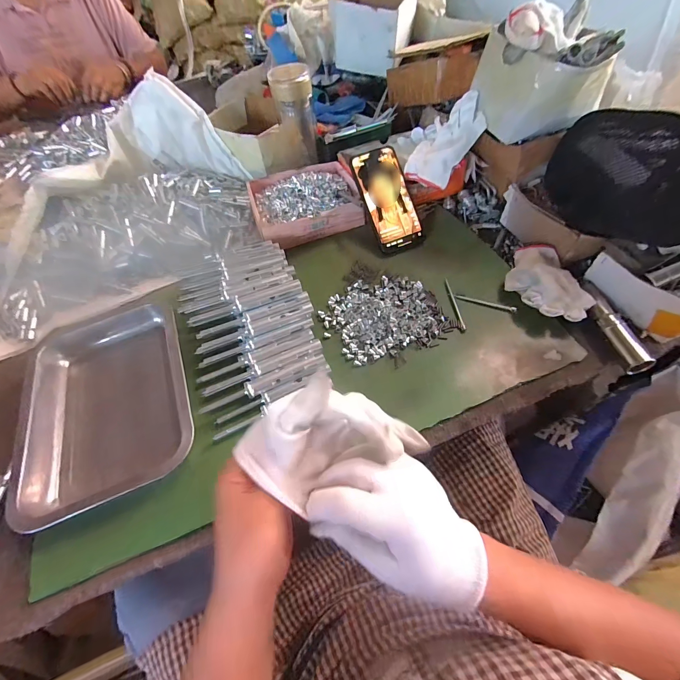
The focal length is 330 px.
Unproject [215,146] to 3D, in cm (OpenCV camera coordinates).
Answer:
(-23.6, -36.8, 63.3)

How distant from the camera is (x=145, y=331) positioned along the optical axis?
47.6 cm

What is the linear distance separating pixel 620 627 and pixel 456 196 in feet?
1.885

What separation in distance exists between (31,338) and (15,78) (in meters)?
0.917

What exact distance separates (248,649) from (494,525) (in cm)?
31.7

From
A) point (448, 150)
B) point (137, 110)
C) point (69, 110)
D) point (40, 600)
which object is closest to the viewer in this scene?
point (40, 600)

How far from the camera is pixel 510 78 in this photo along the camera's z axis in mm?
431

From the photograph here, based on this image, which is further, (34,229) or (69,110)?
(69,110)

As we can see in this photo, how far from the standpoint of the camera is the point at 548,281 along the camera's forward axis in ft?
1.372

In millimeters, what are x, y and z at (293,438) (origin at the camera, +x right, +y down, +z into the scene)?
(-34, 73, 246)

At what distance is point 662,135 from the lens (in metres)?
0.370

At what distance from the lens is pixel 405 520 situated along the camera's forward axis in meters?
0.222

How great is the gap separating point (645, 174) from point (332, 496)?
1.660 feet

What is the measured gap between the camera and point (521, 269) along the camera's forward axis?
1.431 feet

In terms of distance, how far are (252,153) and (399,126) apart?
12.37 inches

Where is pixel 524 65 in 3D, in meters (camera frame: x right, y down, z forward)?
(0.230, -0.342, 0.415)

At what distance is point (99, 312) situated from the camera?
1.704 ft

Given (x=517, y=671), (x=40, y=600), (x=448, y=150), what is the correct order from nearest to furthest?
(x=517, y=671) → (x=40, y=600) → (x=448, y=150)

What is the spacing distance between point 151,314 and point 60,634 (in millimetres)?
769

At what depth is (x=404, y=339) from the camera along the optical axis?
0.433 meters

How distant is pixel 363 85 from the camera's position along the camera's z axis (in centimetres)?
68.9

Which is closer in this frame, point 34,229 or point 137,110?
point 34,229
